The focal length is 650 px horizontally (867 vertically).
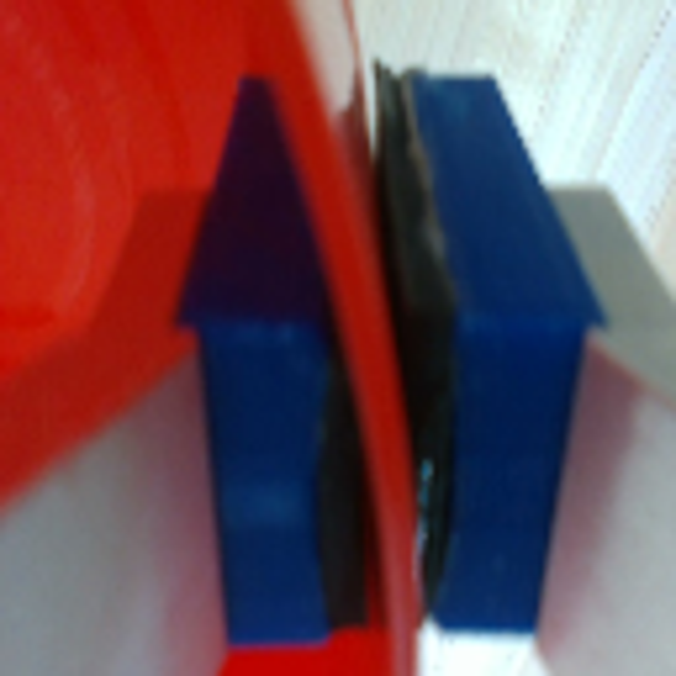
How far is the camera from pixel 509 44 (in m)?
0.28

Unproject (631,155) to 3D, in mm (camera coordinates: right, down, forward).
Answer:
(129, -60, 292)

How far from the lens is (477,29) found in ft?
0.91

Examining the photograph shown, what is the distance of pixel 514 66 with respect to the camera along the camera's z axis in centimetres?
28.2

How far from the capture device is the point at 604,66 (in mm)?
280

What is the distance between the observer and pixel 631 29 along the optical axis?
274 mm

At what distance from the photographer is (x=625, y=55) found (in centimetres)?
27.8

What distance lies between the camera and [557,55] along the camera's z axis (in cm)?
28.0

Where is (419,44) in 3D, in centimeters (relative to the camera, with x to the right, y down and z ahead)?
(3.5, -9.4, 28.1)

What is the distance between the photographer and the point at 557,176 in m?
0.30

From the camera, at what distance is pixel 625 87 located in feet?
0.93

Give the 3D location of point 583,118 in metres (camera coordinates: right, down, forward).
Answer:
(0.107, -0.071, 0.288)
